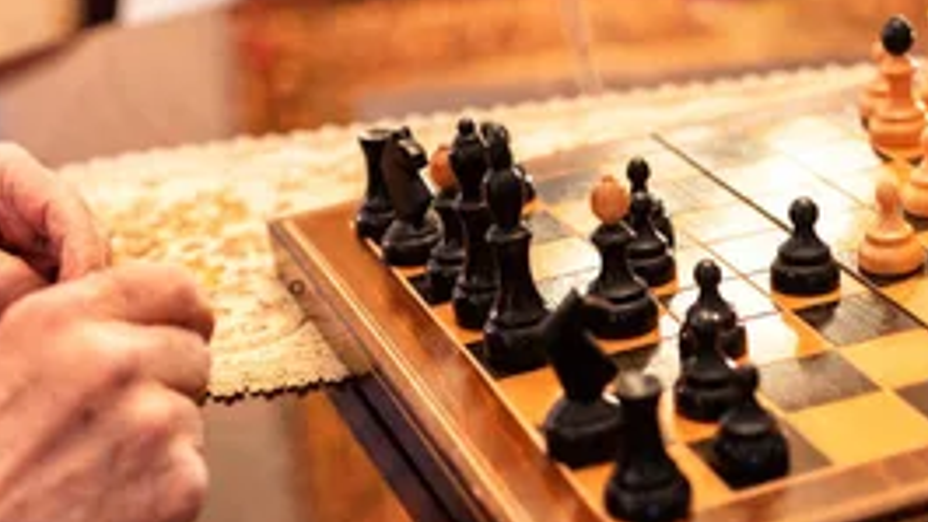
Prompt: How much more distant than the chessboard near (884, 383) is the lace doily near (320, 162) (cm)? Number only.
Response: 40.9

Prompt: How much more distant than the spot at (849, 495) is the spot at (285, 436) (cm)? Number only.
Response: 16.9

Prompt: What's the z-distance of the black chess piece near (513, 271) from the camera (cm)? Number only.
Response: 112.2

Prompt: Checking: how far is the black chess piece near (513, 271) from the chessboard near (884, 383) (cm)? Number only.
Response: 15.3

